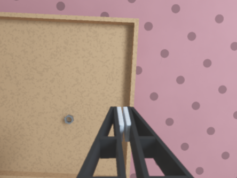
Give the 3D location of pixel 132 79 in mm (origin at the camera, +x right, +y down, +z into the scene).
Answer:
(15, -10, 211)

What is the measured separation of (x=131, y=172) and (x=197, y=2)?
213 millimetres

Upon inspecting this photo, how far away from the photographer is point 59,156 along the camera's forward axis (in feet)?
0.73

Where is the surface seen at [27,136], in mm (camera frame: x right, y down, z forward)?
(-108, 57, 218)

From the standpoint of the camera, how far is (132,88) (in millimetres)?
211

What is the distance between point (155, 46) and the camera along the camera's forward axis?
0.735 ft

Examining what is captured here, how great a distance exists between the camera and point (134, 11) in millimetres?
220

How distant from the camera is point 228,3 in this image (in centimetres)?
22.6

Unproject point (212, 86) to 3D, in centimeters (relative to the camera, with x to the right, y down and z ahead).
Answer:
(11.0, -0.3, 23.1)

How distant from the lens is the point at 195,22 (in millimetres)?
225

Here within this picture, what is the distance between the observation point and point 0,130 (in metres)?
0.22

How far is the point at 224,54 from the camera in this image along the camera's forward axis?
23.0 centimetres

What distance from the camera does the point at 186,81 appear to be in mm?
229
